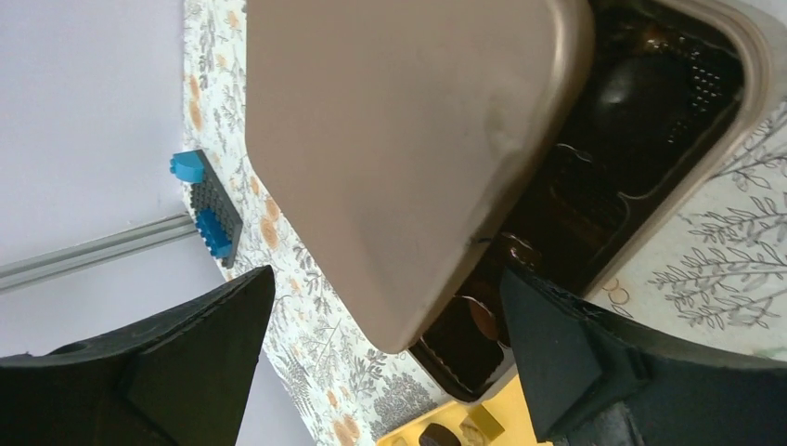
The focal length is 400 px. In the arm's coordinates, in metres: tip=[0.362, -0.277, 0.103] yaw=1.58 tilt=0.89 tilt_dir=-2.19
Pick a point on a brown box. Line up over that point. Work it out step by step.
Brown box: pixel (733, 103)
Going straight down, the gripper lands at: (426, 259)
Gap right in the image ≈ 0.082 m
Gap up in the image ≈ 0.066 m
Image right, in the arm's axes = (cos(yaw), sin(yaw)) = (cos(1.58), sin(1.58)) = (-0.009, 1.000)
Image up, in the arm's axes = (-sin(yaw), cos(yaw)) = (-1.000, -0.009)
Move = gap right · image right + gap up · image up = 0.082 · (-0.009, 1.000) + 0.066 · (-1.000, -0.009) = (-0.067, 0.081) m
Goal = tip + move = (0.362, -0.277) + (-0.067, 0.081) = (0.295, -0.196) m
Length of the move = √((-0.067)² + 0.081²) = 0.105 m
Lined up to begin with (within 0.02 m)? 0.105 ≥ 0.02, so no
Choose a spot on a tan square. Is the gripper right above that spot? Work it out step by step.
Tan square: pixel (485, 423)
Going straight down, the gripper lands at: (426, 259)
Gap right in the image ≈ 0.001 m
Gap up in the image ≈ -0.147 m
Image right, in the arm's axes = (cos(yaw), sin(yaw)) = (cos(1.58), sin(1.58)) = (-0.009, 1.000)
Image up, in the arm's axes = (-sin(yaw), cos(yaw)) = (-1.000, -0.009)
Move = gap right · image right + gap up · image up = 0.001 · (-0.009, 1.000) + (-0.147) · (-1.000, -0.009) = (0.147, 0.002) m
Goal = tip + move = (0.362, -0.277) + (0.147, 0.002) = (0.509, -0.275) m
Length of the move = √(0.147² + 0.002²) = 0.147 m
Lined up (within 0.02 m)? 0.147 ≥ 0.02, so no
